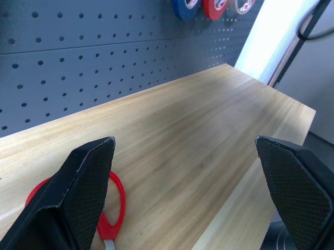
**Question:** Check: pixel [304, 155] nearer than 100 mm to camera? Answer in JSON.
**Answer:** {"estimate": true}

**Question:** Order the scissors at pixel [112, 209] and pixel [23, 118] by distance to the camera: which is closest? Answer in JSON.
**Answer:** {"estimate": "scissors at pixel [112, 209]"}

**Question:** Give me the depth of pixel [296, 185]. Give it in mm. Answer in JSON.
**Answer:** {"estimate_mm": 71}

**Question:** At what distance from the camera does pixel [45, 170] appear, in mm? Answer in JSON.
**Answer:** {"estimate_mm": 241}

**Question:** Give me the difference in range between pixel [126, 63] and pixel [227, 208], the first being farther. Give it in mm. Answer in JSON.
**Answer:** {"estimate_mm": 78}

